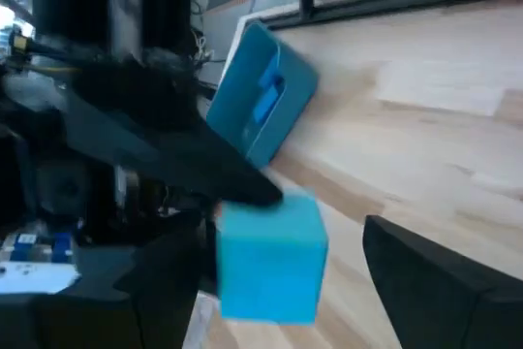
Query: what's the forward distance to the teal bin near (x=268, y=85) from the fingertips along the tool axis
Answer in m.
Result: 0.422 m
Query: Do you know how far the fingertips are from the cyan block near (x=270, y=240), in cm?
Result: 2.4 cm
